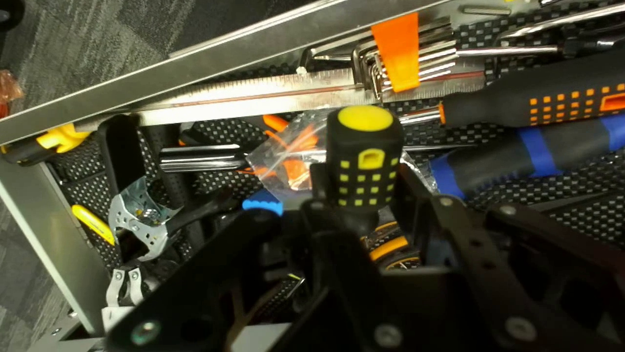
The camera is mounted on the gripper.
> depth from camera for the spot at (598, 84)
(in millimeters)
It's roughly 168 millimeters from the lens.
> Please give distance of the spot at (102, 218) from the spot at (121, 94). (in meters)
My estimate is 0.159 meters.
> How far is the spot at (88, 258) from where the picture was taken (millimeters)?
386 millimeters from the camera.
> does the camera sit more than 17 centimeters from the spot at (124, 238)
yes
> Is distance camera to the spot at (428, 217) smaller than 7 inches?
yes
